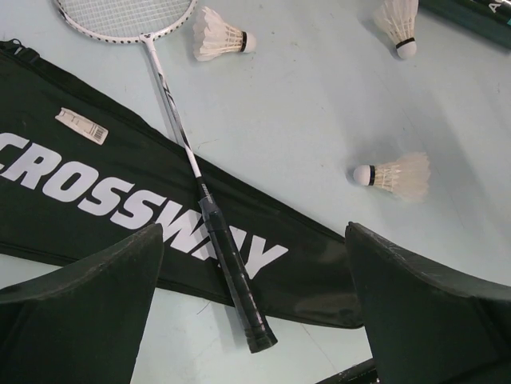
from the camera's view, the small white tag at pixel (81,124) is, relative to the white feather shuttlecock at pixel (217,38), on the left.
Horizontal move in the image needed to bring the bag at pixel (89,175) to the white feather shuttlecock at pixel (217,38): right.
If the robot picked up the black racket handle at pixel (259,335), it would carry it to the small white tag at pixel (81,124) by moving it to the left in the frame.
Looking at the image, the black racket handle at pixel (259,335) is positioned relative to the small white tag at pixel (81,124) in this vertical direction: down.
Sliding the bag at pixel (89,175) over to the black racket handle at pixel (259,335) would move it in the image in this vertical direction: down.
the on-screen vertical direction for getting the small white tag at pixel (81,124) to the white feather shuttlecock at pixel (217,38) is up
